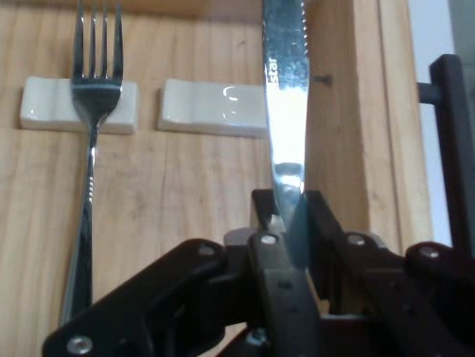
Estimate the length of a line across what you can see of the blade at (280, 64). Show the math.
True size ≈ 1.3 cm
Edge pixels: (264, 65), (308, 63)
Size in the image = sqrt((308 - 264)^2 + (65 - 63)^2) = 44 px
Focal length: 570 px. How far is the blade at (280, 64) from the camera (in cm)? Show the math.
Depth = focal length * true size / size in the image = 570 * 1.3 / 44 = 16.8 cm
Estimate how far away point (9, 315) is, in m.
0.335
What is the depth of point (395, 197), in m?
0.295
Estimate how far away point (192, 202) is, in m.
0.374
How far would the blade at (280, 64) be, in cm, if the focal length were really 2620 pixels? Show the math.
Depth = focal length * true size / size in the image = 2620 * 1.3 / 44 = 77.4 cm
